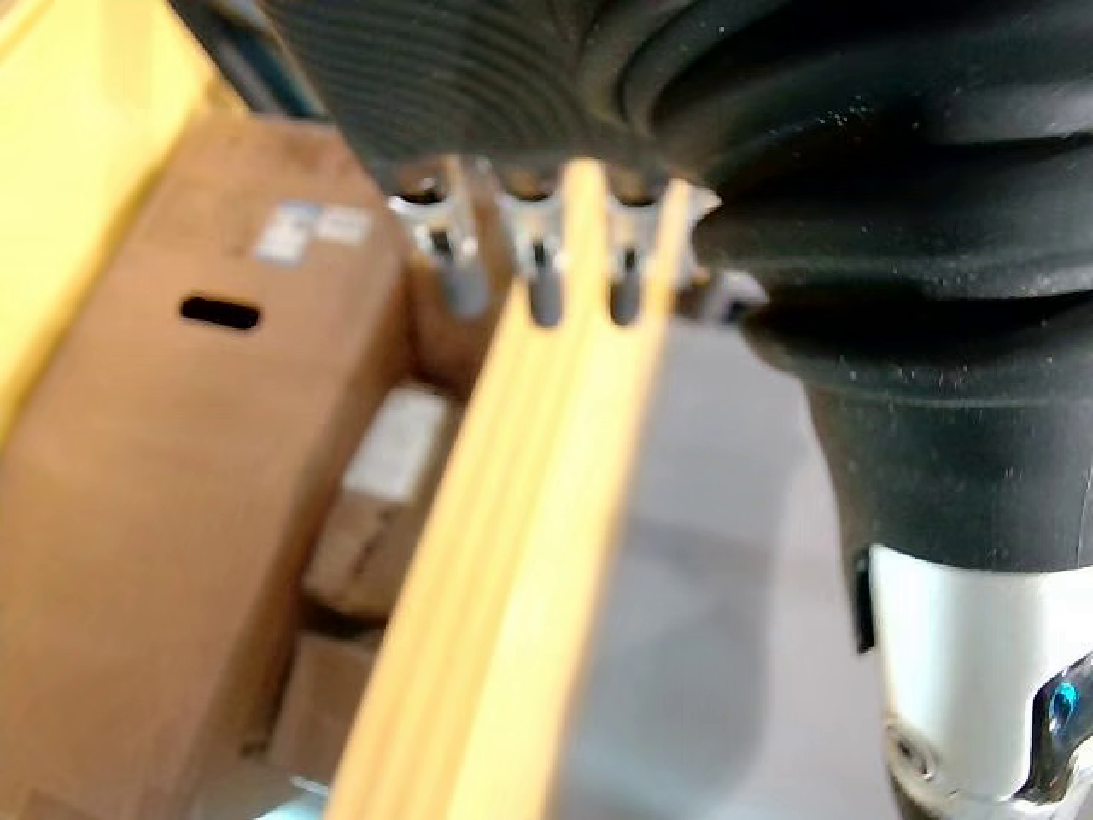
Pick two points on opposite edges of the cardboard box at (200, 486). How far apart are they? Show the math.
Real span ~ 28.3 cm
Edge pixels: (24, 414), (315, 534)
Span in the image = sqrt((315 - 24)**2 + (534 - 414)**2) = 315 px
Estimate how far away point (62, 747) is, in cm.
37.2
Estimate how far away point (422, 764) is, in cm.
20.6
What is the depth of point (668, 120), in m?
0.06
